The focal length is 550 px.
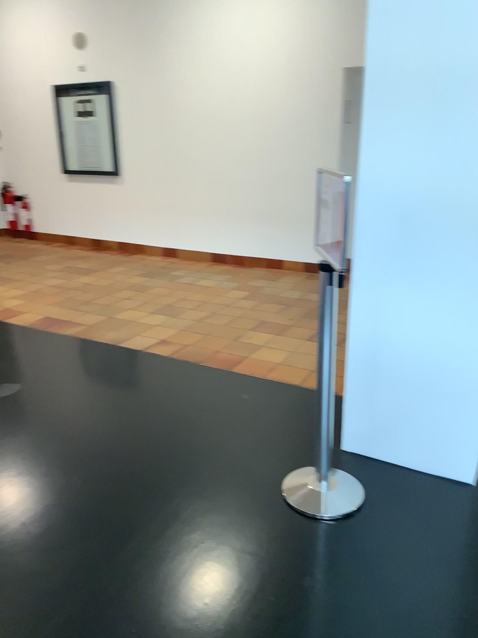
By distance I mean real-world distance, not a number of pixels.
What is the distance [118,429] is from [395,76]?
2152 millimetres

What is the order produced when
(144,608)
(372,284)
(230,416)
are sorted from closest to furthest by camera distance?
(144,608)
(372,284)
(230,416)

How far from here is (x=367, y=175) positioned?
7.56ft

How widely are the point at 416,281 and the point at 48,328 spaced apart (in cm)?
312

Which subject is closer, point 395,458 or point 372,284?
point 372,284

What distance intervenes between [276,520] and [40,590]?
3.02ft

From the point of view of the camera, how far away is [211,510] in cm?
233

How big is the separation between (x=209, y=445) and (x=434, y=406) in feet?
3.65

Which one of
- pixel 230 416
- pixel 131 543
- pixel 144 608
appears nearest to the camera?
pixel 144 608

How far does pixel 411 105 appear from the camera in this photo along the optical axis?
2.14 meters

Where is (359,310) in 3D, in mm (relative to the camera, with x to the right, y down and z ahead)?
(548, -39, 2502)

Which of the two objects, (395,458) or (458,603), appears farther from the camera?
(395,458)

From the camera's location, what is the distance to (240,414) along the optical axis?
3117 millimetres

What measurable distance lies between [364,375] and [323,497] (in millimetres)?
603

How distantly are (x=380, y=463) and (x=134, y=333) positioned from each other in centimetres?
233

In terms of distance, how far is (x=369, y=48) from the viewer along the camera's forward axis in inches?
85.9

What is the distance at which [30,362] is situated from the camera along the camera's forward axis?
3817mm

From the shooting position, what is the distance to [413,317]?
2.38m

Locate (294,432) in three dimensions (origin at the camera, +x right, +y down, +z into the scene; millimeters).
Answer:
(298, 604, 2946)

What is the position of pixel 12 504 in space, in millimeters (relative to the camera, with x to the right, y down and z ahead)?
(-968, 793, 2354)

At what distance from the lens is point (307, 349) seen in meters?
4.02

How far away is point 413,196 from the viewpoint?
2236 mm

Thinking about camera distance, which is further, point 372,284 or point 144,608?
point 372,284
